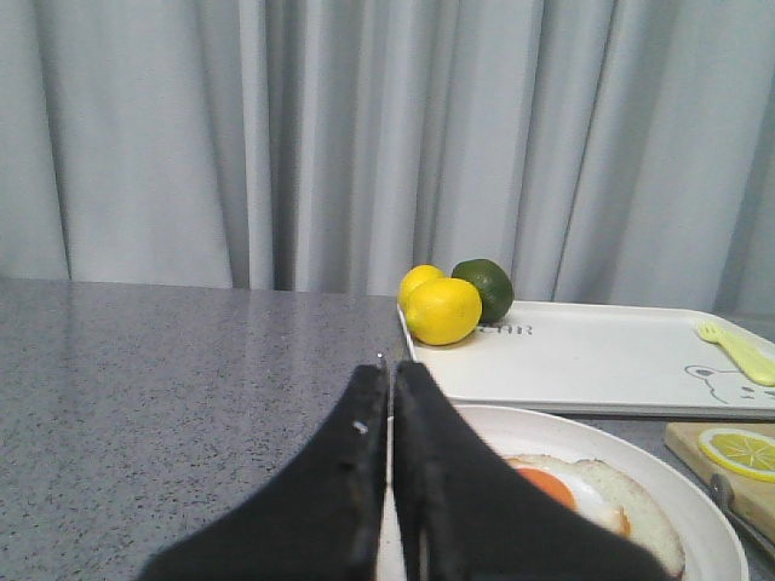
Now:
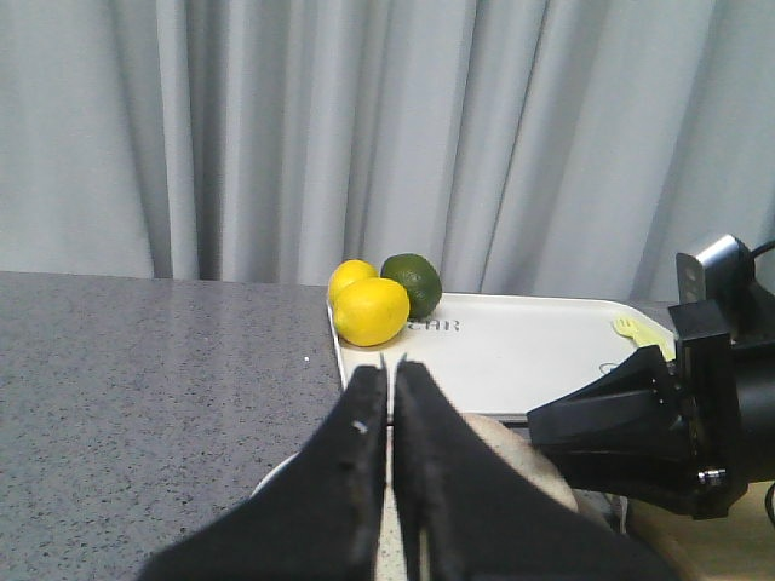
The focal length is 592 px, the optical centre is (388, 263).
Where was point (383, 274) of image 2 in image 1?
[453, 275]
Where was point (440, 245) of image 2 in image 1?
[510, 251]
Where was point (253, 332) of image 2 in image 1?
[327, 332]
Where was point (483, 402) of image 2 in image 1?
[563, 397]
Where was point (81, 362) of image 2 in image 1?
[168, 354]
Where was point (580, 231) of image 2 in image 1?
[658, 238]
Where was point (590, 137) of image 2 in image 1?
[665, 140]
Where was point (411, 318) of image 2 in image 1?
[482, 322]
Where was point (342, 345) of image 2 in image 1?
[414, 343]
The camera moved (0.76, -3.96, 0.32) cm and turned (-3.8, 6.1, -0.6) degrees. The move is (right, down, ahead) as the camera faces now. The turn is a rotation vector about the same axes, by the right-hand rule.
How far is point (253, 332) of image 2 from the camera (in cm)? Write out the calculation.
Same point in image 1: (327, 332)
Lens distortion: small
Without the rotation = (327, 332) rotated by (3.8, -6.1, 0.6) degrees = (262, 292)
Disparity in y = 292 - 332 = -40 px
Pixels from centre = 292 - 263 = 29 px
Depth = (focal length · move down - pixels from centre · move ahead) / disparity = (592 · (-3.96) - 29 · 0.32) / (-40) = (-2344.32 - 9.28) / (-40) = -2353.6 / (-40) = 58.8 cm
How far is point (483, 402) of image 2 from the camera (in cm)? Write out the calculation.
Same point in image 1: (563, 397)
Lens distortion: small
Without the rotation = (563, 397) rotated by (3.8, -6.1, 0.6) degrees = (493, 355)
Disparity in y = 355 - 402 = -47 px
Pixels from centre = 355 - 263 = 92 px
Depth = (focal length · move down - pixels from centre · move ahead) / disparity = (592 · (-3.96) - 92 · 0.32) / (-47) = (-2344.32 - 29.44) / (-47) = -2373.76 / (-47) = 50.5 cm
